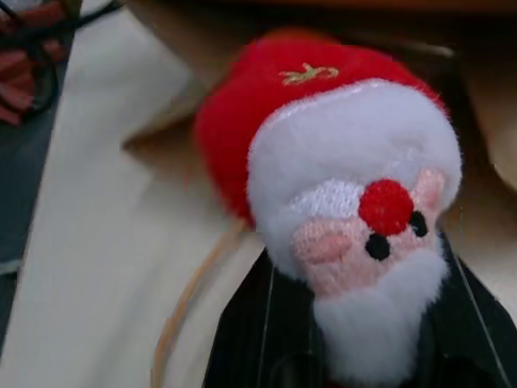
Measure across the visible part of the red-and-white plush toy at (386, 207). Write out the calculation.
Physical span ≈ 3.7 cm
Edges: (270, 258), (460, 175)
Span in pixels = √((460 − 270)² + (258 − 175)²) = 207 px
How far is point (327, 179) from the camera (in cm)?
6.4
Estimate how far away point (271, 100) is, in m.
0.08
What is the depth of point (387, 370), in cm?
6.0
